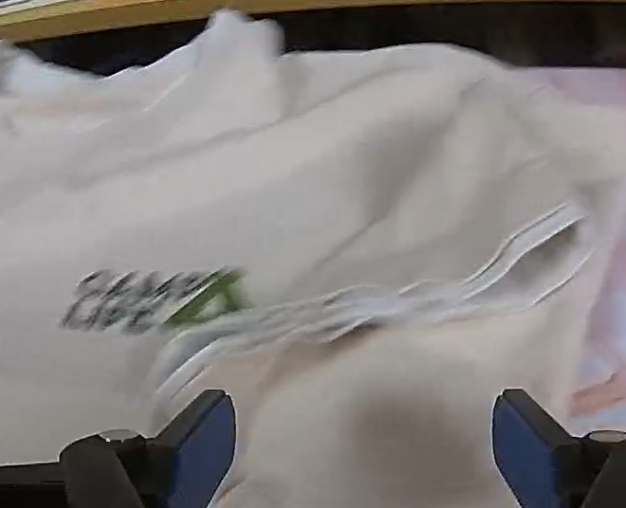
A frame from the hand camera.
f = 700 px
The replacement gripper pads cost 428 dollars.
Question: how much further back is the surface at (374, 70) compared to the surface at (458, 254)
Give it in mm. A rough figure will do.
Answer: 84mm

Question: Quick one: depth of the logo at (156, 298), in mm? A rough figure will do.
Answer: 254mm

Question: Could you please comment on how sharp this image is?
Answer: Rather blurry, likely from motion.

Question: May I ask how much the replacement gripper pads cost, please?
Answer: The replacement gripper pads cost 428 dollars.

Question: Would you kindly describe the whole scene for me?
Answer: A pale, off-white garment with a small printed design lies loosely folded and fills most of the view. Two gripper fingers with blue pads reach in from the bottom corners. Some pinkish material shows at the right, and a wood-toned edge runs along the top.

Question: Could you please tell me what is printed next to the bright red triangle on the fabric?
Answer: The triangular shape on the fabric is actually green rather than red, and dark lettering is printed beside it.

